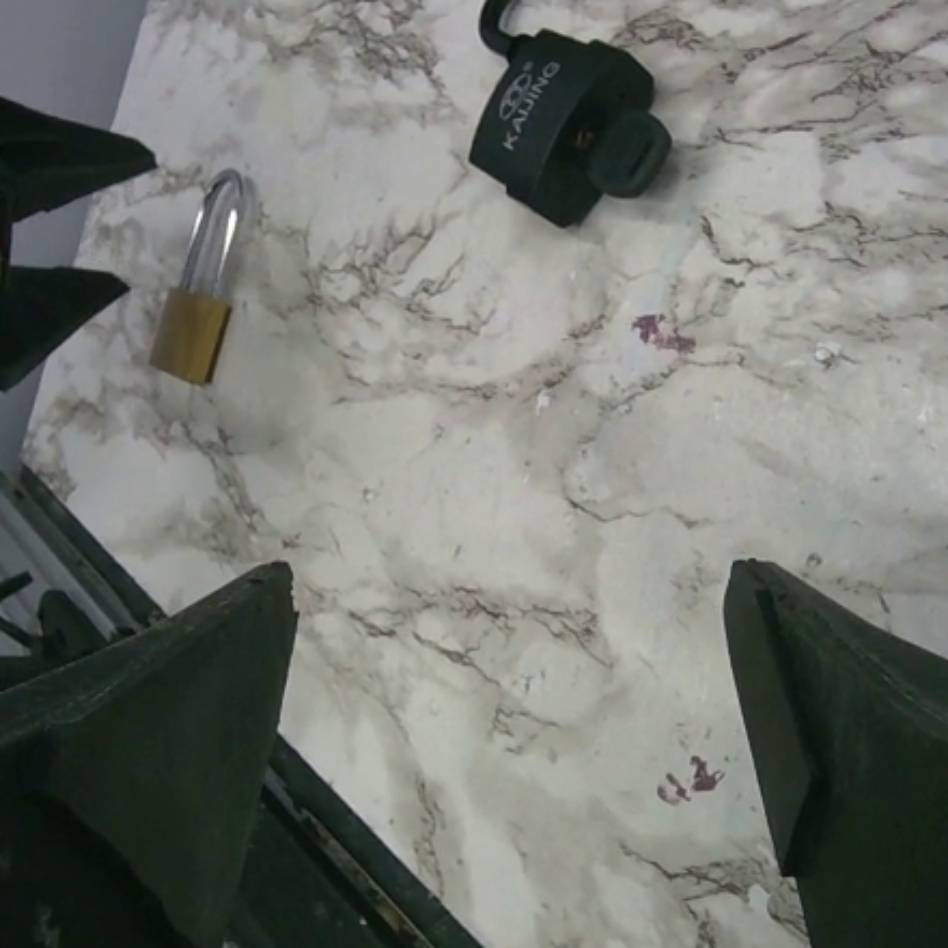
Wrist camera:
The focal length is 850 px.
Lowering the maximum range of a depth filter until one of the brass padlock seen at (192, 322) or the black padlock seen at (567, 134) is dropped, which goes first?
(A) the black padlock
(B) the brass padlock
(B)
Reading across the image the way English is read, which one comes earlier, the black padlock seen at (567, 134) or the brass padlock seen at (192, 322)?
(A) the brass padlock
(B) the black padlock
(A)
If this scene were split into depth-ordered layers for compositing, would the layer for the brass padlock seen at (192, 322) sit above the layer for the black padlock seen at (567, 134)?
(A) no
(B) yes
(A)
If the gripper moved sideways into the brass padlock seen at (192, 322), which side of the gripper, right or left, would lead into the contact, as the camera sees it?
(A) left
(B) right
(A)
